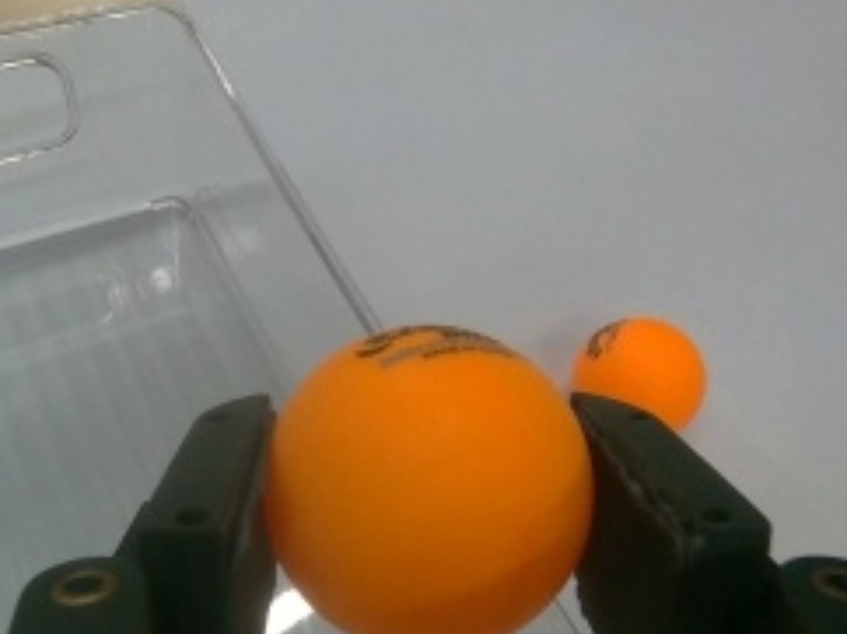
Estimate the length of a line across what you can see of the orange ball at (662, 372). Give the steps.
True size ≈ 3.6 cm
Edges: (590, 344), (704, 389)
Size in pixels = √((704 − 590)² + (389 − 344)²) = 123 px
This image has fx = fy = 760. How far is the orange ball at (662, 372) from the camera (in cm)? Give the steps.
Depth = focal length × true size / size in pixels = 760 × 3.6 / 123 = 22.2 cm
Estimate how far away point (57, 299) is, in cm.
24.8
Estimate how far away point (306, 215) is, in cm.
18.0
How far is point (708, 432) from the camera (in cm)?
25.9
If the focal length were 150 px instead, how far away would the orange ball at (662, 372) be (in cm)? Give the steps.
Depth = focal length × true size / size in pixels = 150 × 3.6 / 123 = 4.4 cm
